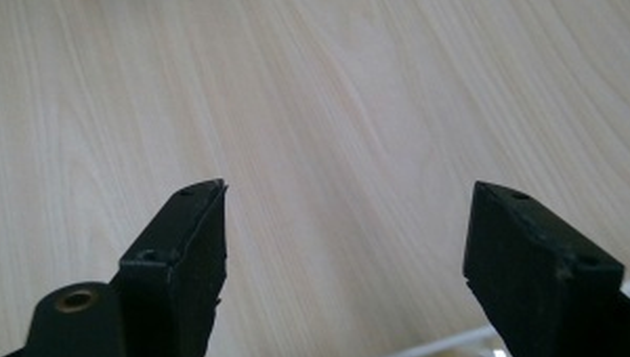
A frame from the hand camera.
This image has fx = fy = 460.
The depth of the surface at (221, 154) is 251 millimetres.
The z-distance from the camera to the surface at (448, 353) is 216 millimetres.
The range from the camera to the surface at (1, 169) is 246 millimetres.
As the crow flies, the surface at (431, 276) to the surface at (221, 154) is 128 millimetres.
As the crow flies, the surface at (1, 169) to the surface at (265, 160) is 147 millimetres.
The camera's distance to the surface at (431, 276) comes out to 230 millimetres.
